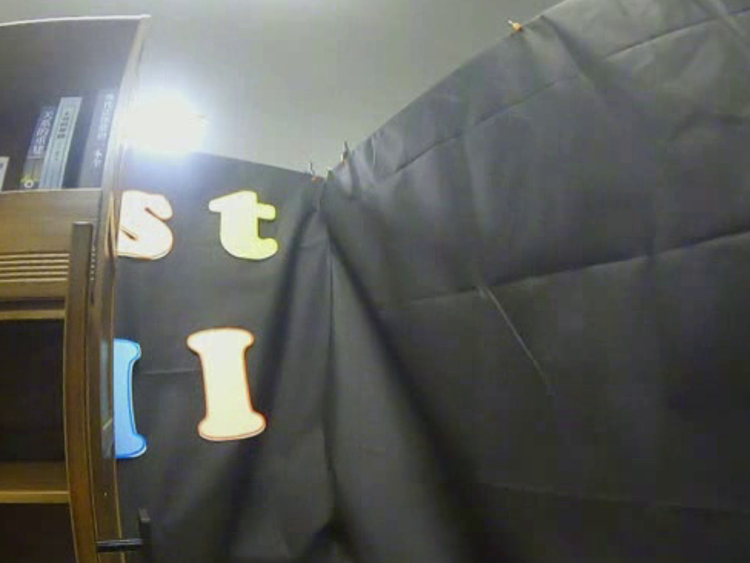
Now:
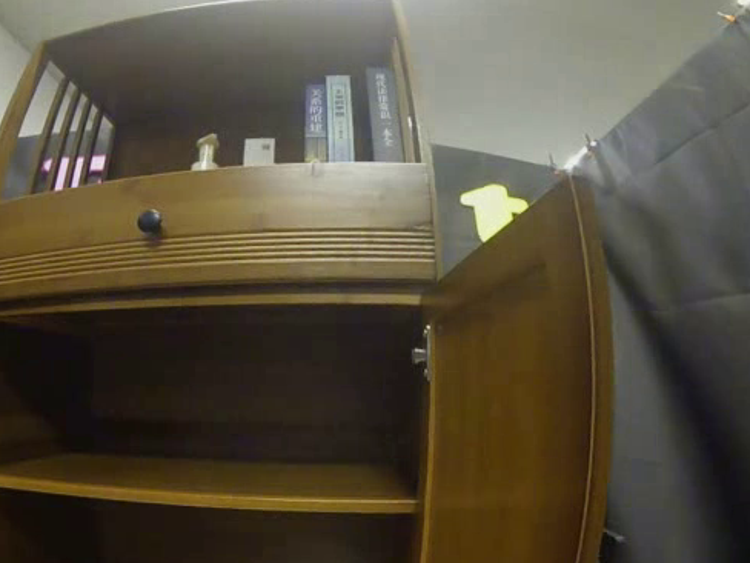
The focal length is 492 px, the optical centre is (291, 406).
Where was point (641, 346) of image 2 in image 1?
[366, 343]
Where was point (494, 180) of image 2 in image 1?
[247, 187]
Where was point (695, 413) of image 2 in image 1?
[413, 404]
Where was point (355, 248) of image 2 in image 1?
[22, 270]
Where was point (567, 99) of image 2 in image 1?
[340, 108]
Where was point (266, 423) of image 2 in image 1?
out of view
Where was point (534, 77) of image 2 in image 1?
[311, 87]
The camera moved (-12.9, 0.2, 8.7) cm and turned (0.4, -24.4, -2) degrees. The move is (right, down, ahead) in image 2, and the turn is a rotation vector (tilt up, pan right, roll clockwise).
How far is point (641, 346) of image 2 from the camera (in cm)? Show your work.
Same point in image 1: (366, 343)
Lens distortion: too large to triangulate
Depth: about 87.9 cm
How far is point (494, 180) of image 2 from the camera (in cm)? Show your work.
Same point in image 1: (247, 187)
Lens distortion: too large to triangulate
Depth: about 120.5 cm
